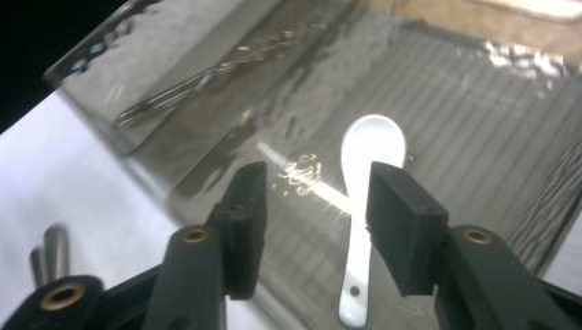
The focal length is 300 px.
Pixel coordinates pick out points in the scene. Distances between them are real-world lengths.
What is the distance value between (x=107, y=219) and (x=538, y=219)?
32.1 centimetres

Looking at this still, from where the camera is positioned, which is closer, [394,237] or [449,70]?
[394,237]

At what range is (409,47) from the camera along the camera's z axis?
0.261 meters

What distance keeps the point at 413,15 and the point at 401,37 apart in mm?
24

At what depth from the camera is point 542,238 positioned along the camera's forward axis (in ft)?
0.565

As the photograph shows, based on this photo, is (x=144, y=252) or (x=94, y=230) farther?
(x=94, y=230)

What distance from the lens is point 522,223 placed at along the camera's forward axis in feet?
0.584

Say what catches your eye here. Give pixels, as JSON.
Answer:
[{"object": "white ceramic soup spoon", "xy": [361, 200]}]

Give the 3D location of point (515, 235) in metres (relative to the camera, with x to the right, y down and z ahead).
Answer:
(0.134, 0.042, 0.176)

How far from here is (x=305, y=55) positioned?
288mm

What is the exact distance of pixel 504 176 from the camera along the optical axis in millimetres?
194

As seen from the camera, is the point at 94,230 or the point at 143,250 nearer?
the point at 143,250

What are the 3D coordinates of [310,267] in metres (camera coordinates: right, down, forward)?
(0.014, 0.068, 0.199)

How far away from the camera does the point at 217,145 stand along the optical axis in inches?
10.49

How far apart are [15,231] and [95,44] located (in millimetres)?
192

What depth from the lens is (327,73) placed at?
26.9cm

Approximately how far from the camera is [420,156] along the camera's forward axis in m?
0.214

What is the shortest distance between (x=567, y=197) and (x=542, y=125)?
0.054 m
